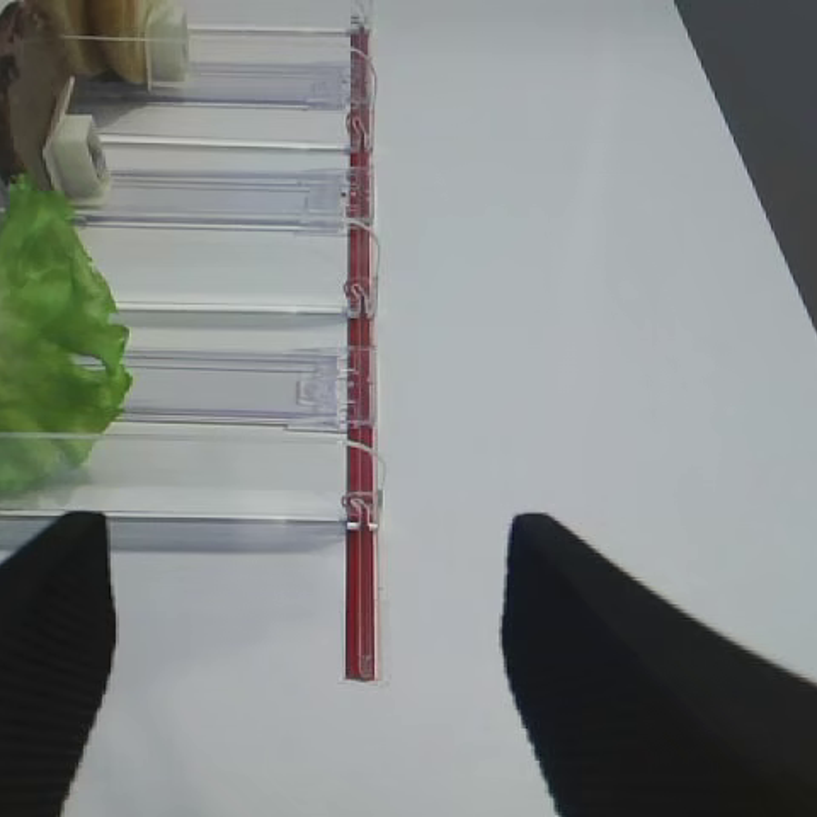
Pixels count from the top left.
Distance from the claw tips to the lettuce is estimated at 198 millimetres.
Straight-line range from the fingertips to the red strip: 248 millimetres.
